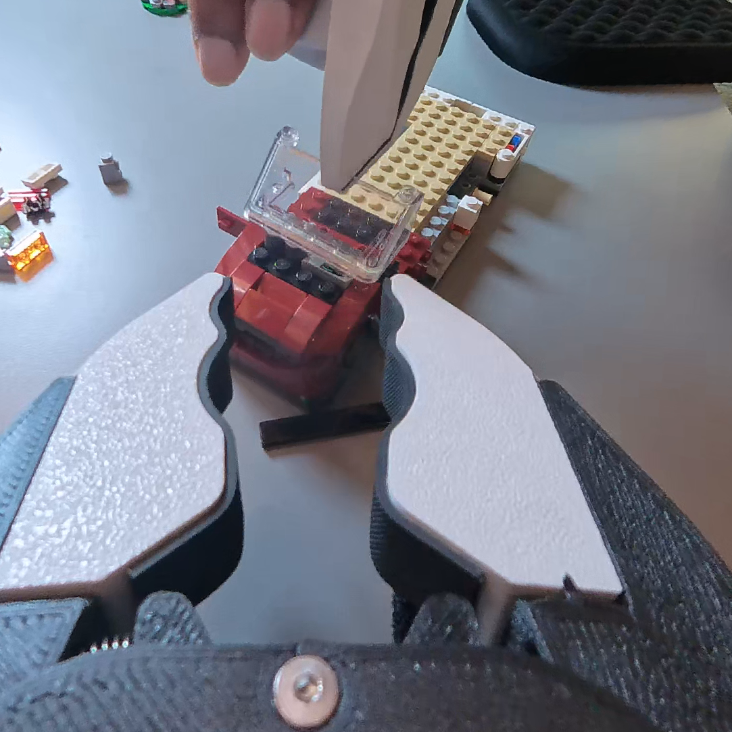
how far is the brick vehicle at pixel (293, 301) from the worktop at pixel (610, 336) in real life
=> Straight line: 13.1 centimetres.
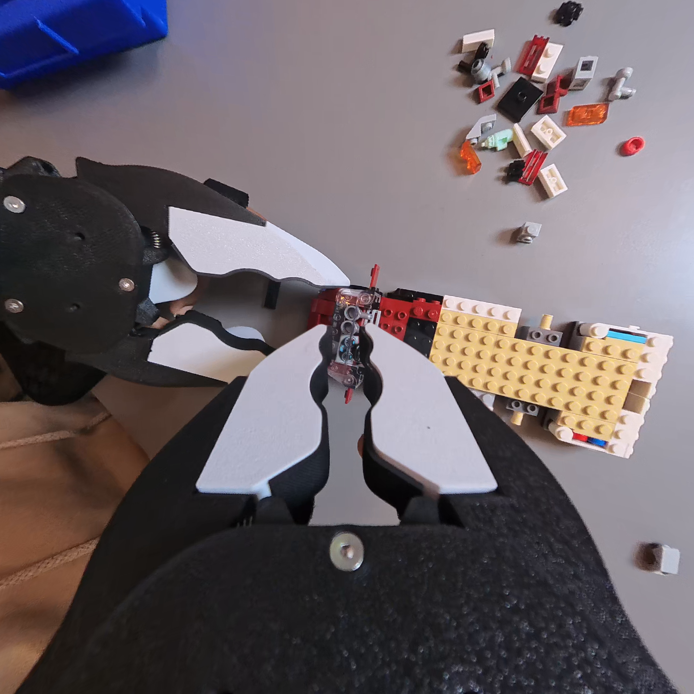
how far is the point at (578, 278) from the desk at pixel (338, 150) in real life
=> Straight line: 16.6 centimetres.
